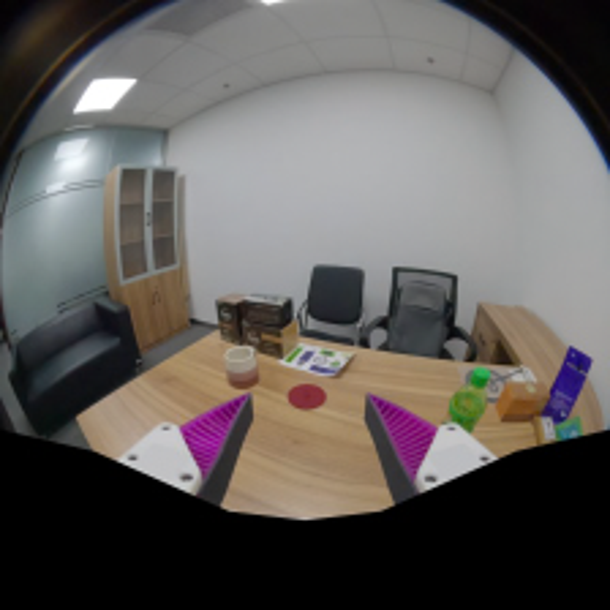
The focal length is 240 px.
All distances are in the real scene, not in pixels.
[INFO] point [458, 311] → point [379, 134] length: 1.43 metres
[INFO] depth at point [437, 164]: 1.26 metres
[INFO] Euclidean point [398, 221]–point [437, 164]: 0.54 metres
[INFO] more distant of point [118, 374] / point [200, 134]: Point [200, 134]
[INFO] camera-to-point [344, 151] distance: 1.49 metres
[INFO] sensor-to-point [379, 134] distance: 1.34 metres
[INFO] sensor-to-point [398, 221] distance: 1.52 metres
